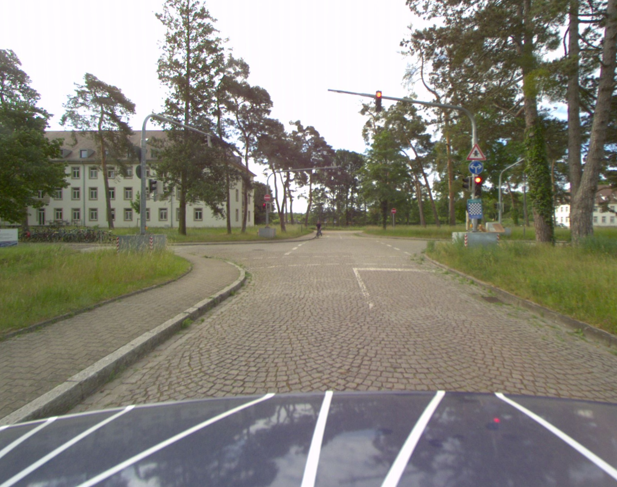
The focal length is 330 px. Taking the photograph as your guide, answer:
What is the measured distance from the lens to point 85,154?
193 ft

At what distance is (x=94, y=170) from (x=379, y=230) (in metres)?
48.3

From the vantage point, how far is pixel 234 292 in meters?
8.18

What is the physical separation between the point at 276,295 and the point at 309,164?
29.7 meters

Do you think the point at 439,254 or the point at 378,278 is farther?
the point at 439,254

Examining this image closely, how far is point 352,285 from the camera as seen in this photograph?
29.0ft

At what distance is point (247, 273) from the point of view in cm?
1216

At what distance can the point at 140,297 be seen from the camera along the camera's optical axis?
721 centimetres

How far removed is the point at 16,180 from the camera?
88.4ft

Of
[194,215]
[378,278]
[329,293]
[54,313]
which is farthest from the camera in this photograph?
[194,215]

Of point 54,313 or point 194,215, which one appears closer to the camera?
point 54,313

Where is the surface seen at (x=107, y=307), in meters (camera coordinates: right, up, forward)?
(-3.57, -1.14, 6.25)

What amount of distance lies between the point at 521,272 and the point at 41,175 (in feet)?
110

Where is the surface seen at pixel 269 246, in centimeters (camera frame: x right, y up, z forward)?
(-259, -20, 2300)

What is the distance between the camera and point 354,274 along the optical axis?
10.6m

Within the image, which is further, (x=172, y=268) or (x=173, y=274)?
(x=172, y=268)

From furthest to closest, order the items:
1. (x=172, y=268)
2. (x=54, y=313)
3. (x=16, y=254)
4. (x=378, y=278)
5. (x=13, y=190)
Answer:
1. (x=13, y=190)
2. (x=16, y=254)
3. (x=172, y=268)
4. (x=378, y=278)
5. (x=54, y=313)

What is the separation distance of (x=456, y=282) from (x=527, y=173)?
328 inches

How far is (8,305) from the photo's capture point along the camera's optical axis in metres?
6.06

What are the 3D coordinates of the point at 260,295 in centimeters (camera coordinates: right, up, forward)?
(-113, -125, 816)

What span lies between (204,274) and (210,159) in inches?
792

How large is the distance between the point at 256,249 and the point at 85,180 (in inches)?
2004

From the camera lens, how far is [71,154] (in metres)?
58.5
